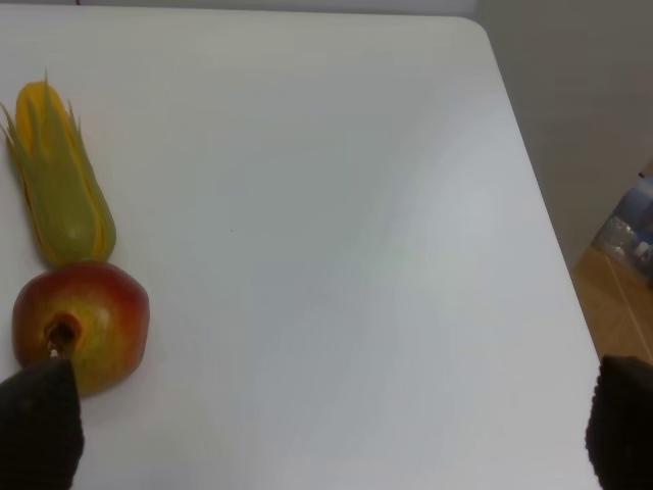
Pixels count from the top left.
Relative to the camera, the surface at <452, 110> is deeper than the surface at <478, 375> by 0.156 m.
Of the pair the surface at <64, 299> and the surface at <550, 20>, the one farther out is the surface at <550, 20>.
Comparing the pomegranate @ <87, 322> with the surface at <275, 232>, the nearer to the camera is the pomegranate @ <87, 322>.
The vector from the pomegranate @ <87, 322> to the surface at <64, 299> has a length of 0.018 m.
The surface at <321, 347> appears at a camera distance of 0.409 m.
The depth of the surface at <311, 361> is 0.402 m.
